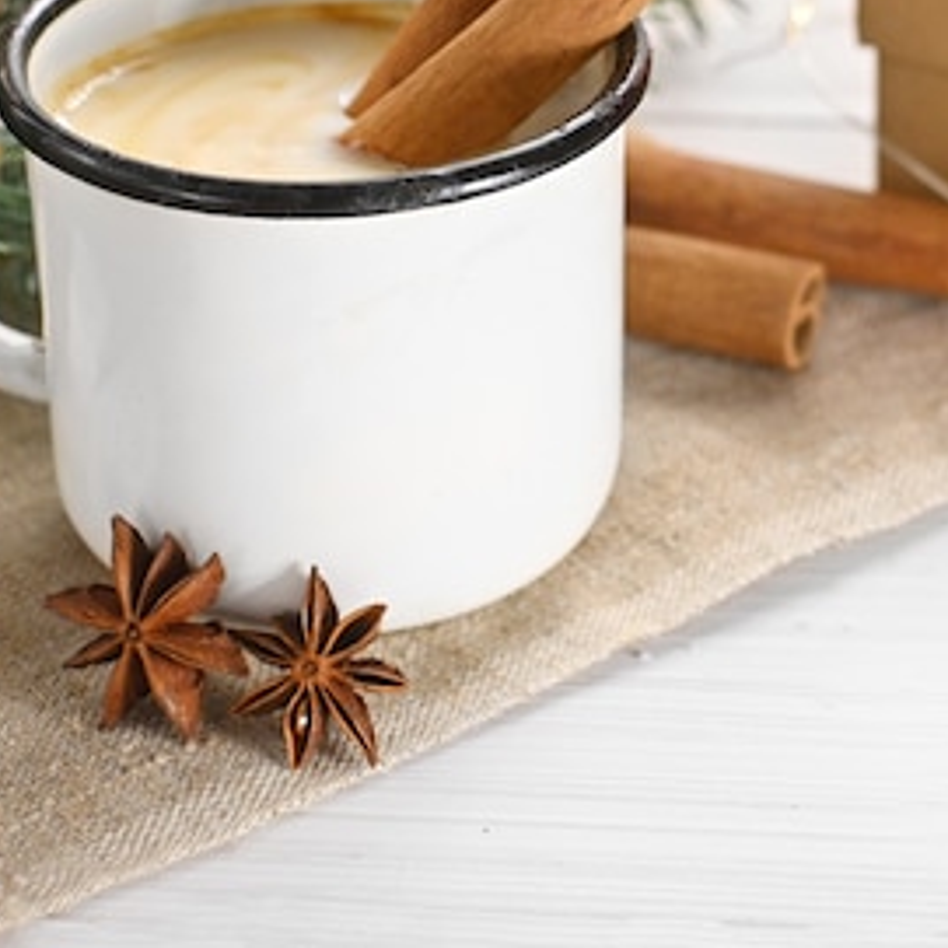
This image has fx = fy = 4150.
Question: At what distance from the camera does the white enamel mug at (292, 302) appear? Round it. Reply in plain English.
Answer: Along the camera's viewing axis, the white enamel mug at (292, 302) is 49cm out.

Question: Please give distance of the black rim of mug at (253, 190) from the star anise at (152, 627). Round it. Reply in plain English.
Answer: The direct distance between the black rim of mug at (253, 190) and the star anise at (152, 627) works out to 6cm.

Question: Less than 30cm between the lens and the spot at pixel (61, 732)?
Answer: No.

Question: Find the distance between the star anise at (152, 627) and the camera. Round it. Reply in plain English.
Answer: In this image, the depth of the star anise at (152, 627) is roughly 50cm.

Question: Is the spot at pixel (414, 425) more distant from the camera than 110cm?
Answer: No.

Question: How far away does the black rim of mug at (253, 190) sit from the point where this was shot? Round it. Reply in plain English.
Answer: The z-distance from the camera to the black rim of mug at (253, 190) is 49cm.

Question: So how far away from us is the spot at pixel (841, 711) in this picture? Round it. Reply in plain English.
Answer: The camera sees the spot at pixel (841, 711) at a depth of 51cm.

